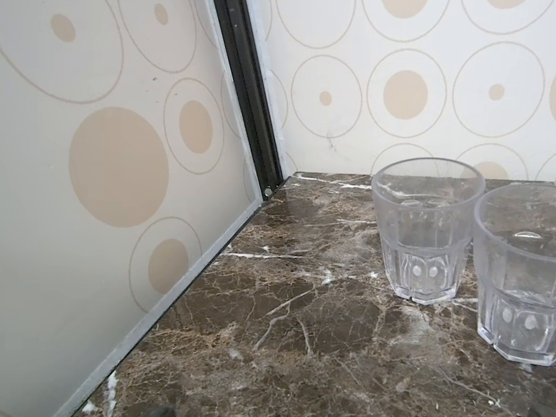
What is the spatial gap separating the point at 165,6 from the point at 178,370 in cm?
34.3

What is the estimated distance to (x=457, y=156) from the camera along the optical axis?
44.3 centimetres

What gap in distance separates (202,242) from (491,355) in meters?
0.356

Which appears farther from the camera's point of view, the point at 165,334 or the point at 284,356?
the point at 165,334

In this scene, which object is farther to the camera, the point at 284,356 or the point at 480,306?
the point at 284,356

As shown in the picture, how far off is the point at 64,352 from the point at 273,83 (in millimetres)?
380

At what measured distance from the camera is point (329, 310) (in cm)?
28.5

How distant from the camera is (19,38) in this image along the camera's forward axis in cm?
29.8

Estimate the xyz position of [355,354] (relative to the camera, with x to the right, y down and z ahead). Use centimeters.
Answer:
(5.7, 9.9, 24.2)

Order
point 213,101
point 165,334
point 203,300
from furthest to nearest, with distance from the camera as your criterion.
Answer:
1. point 213,101
2. point 203,300
3. point 165,334

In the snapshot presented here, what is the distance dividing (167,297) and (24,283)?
0.461ft

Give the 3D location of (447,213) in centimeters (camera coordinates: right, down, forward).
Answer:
(11.5, 0.3, 21.8)

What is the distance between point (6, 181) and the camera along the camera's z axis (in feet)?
0.957

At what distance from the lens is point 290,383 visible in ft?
0.777

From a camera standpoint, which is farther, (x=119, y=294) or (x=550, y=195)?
(x=119, y=294)

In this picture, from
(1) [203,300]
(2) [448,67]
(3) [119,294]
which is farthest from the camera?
(2) [448,67]

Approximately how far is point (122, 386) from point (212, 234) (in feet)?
0.759

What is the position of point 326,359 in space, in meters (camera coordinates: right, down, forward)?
(0.036, 0.103, 0.245)

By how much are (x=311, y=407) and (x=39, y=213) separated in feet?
0.811

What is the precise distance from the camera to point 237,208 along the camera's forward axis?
1.762 ft

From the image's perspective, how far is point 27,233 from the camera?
30.3 cm

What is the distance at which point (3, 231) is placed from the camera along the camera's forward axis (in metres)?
0.291

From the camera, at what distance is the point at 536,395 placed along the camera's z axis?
182mm
